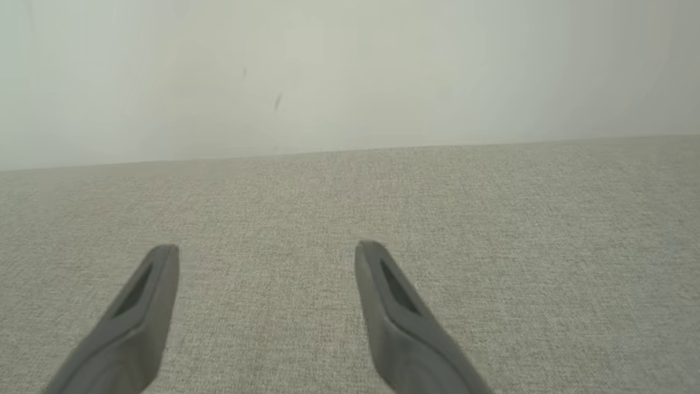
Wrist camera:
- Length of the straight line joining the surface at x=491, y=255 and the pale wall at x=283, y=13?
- 35.5 centimeters
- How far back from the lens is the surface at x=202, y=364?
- 17.3 centimeters
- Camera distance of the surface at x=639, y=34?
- 47.5 centimeters
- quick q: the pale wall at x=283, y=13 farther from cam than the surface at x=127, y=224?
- yes
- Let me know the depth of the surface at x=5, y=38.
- 48.9 centimeters
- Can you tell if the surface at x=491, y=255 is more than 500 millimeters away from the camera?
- no
